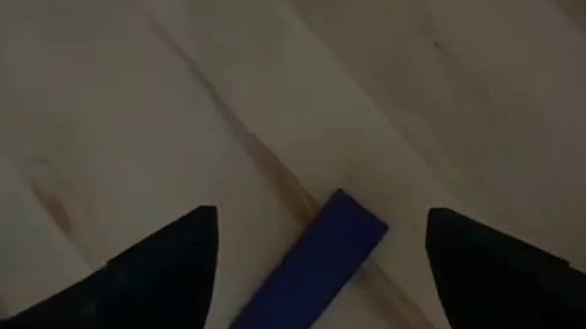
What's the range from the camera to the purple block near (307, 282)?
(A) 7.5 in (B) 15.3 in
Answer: A
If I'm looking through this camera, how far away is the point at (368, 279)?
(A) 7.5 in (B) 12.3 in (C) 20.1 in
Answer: A
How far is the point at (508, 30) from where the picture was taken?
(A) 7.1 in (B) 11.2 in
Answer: A
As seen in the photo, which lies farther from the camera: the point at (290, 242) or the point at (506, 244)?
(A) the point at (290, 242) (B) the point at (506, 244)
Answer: A
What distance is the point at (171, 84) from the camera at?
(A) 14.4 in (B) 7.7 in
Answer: B
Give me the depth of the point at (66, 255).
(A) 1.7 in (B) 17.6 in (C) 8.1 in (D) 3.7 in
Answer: C
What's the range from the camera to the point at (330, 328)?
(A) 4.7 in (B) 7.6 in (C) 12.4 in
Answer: B
